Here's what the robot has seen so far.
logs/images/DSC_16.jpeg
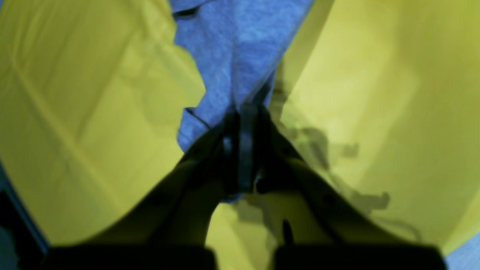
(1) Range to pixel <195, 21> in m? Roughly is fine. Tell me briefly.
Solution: I'd estimate 0.21 m.
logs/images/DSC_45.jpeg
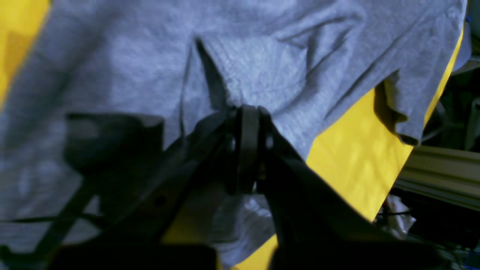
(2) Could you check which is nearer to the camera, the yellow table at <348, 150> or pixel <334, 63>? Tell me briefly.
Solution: Pixel <334, 63> is closer to the camera.
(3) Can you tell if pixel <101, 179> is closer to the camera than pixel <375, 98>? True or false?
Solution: True.
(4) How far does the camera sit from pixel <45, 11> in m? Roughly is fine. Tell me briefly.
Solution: That's 0.09 m.
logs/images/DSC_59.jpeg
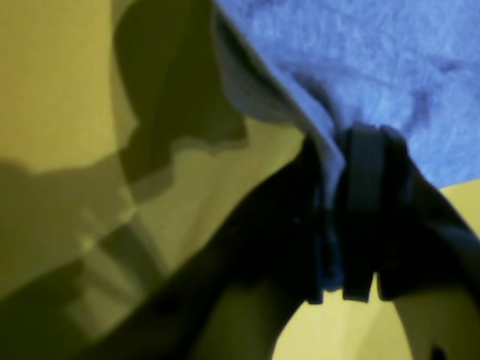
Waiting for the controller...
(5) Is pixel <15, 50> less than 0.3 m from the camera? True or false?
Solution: True.
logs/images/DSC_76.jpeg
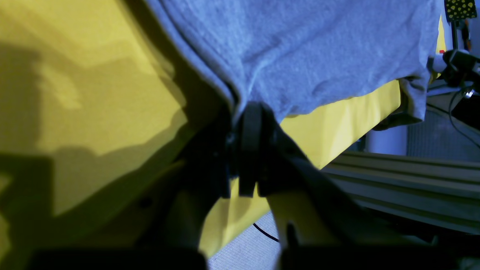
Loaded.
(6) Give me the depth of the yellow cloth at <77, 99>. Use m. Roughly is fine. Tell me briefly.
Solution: It's 0.08 m away.
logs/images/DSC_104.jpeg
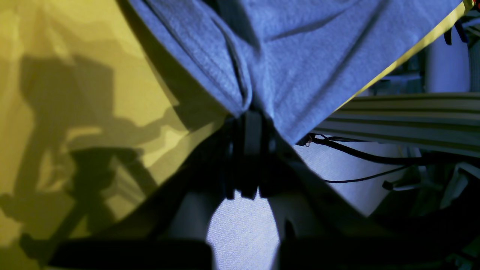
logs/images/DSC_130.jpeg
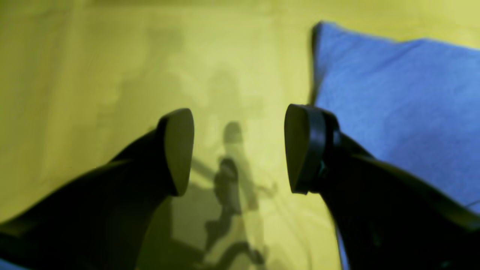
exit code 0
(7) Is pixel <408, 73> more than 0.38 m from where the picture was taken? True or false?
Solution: False.
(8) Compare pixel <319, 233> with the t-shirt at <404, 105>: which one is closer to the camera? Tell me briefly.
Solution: Pixel <319, 233>.
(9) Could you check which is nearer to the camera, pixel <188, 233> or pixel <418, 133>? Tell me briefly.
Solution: Pixel <188, 233> is closer to the camera.
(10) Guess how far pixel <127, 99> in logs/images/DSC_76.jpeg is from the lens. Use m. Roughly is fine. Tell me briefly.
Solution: It's about 0.09 m away.
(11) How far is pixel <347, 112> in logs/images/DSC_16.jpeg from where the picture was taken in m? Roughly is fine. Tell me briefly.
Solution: Somewhere near 0.19 m.
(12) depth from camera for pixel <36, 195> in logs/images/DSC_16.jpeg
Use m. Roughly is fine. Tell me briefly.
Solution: Close to 0.36 m.
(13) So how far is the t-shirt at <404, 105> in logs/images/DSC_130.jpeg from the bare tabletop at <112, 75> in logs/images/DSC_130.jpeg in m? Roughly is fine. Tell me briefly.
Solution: Roughly 0.38 m in a straight line.
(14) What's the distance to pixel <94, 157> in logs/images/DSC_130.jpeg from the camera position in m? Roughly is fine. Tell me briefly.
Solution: 0.22 m.
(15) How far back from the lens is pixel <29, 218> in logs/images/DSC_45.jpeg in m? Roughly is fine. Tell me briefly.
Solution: The depth is 0.10 m.
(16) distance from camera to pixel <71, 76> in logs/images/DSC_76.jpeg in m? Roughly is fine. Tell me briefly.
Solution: Looks like 0.08 m.
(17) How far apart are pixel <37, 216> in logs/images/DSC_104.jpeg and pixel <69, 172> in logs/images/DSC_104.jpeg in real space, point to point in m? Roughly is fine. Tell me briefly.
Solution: Roughly 0.04 m.
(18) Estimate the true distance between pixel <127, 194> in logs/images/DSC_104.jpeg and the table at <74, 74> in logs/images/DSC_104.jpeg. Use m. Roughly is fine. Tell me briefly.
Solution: Roughly 0.09 m in a straight line.
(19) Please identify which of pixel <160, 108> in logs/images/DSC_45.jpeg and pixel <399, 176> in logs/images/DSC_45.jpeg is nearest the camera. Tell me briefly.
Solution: Pixel <160, 108> in logs/images/DSC_45.jpeg is closer.
